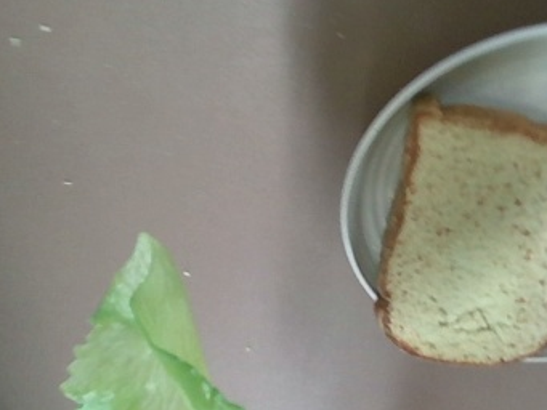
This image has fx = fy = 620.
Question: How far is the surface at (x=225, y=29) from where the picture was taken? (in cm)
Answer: 29.0

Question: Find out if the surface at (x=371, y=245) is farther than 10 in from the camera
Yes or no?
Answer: Yes.

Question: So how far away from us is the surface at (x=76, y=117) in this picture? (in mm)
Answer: 337

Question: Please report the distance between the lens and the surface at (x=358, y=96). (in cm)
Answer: 29.5

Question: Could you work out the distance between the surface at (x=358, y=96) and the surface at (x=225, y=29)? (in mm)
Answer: 67

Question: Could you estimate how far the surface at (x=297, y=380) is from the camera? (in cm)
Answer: 43.8

